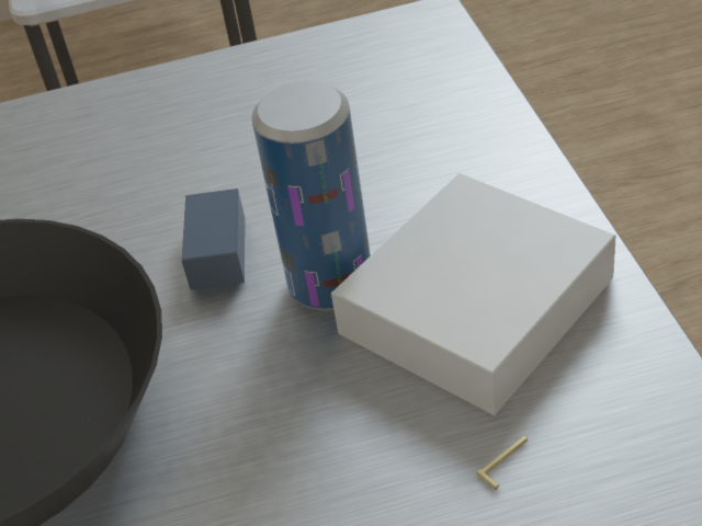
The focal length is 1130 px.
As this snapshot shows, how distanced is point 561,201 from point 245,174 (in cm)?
21.7

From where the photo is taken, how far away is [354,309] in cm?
63.2

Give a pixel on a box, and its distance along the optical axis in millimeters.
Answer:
[475,289], 626 millimeters

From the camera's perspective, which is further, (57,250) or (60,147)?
(60,147)

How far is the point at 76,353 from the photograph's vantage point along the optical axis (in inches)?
26.37

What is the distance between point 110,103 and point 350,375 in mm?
348

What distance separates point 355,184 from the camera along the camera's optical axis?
628mm

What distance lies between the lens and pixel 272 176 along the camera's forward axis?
0.61m

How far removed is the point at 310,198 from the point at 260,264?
4.45 inches

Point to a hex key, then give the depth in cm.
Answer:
[497, 461], 58.0 cm

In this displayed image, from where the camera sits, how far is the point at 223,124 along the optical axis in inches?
32.65

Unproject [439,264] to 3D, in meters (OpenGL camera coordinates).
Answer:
(0.050, -0.001, -0.644)

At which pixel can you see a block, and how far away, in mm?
[214,239], 696 mm

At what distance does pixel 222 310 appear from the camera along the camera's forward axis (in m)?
0.69

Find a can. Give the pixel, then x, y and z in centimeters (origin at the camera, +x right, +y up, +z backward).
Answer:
(312, 187), at (-2.1, 4.0, -60.8)

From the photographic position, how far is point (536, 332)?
0.61 meters

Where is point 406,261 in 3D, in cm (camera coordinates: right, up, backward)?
(3.2, 0.1, -64.9)

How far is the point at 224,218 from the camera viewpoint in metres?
0.71

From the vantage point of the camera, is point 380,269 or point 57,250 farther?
point 57,250

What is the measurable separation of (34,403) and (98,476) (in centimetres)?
7.1
